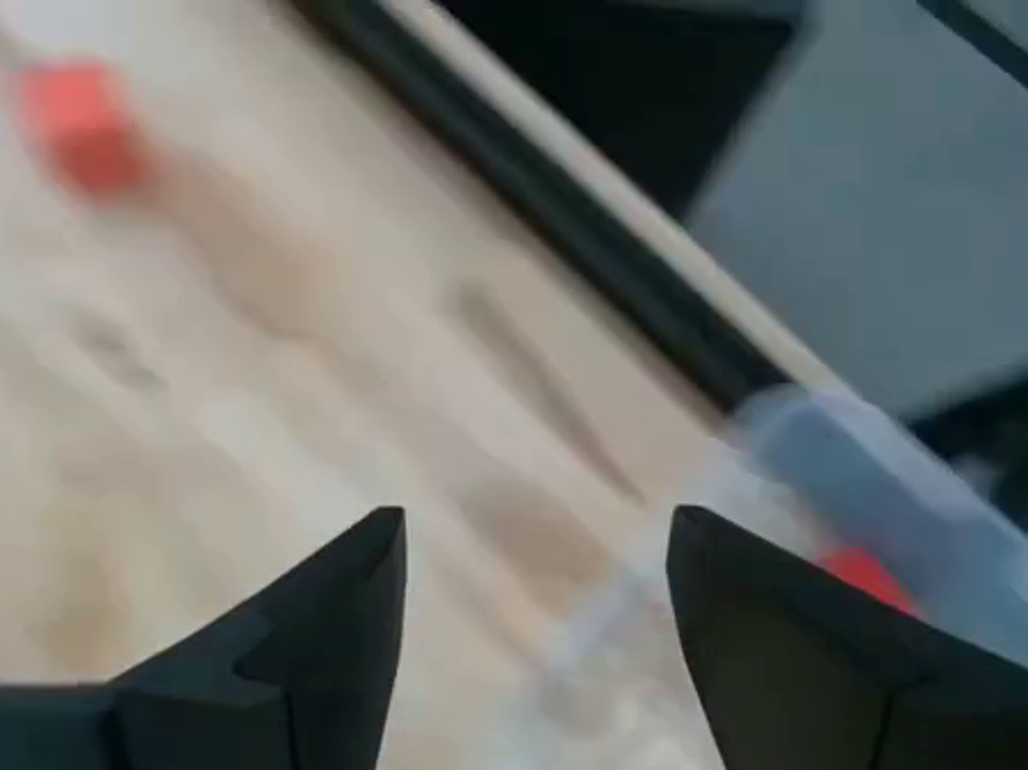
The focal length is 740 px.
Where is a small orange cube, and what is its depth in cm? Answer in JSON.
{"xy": [83, 135], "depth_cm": 25.4}
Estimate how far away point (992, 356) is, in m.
1.206
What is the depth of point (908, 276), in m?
1.241
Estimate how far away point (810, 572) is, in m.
0.083
